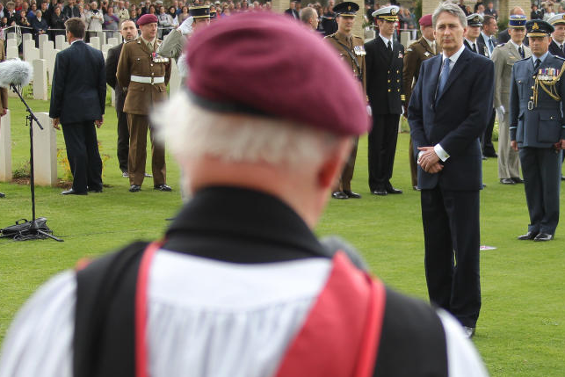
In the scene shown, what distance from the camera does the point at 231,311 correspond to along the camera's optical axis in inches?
55.4

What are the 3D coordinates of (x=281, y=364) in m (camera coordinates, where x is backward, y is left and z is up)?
(-1.38, 0.00, -0.24)

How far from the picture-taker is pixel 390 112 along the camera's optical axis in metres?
12.9

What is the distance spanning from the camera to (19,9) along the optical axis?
30.0 metres

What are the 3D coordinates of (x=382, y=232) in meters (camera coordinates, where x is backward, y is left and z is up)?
(-10.26, -1.01, -0.44)

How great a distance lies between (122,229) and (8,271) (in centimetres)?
197

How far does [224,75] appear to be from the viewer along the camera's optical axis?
146 centimetres

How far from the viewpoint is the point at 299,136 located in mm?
1471

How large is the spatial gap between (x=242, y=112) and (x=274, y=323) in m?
0.31

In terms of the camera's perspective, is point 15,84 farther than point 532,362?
Yes

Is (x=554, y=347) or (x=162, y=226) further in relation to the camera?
(x=162, y=226)

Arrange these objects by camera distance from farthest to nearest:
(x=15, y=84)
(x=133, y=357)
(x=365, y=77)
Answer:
(x=365, y=77) → (x=15, y=84) → (x=133, y=357)

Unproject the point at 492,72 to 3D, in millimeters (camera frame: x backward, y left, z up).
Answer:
(-6686, -1386, 766)

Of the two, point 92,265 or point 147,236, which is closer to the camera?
point 92,265

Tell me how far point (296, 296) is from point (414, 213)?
10.1 m

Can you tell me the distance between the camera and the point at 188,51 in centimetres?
156

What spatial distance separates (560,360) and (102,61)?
7.97 metres

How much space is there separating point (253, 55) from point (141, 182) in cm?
1152

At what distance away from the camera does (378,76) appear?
12821 millimetres

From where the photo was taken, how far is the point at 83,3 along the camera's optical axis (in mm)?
33064

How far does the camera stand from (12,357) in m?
1.44

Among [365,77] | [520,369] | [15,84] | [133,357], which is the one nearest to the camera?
[133,357]

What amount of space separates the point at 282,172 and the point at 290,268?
145 millimetres
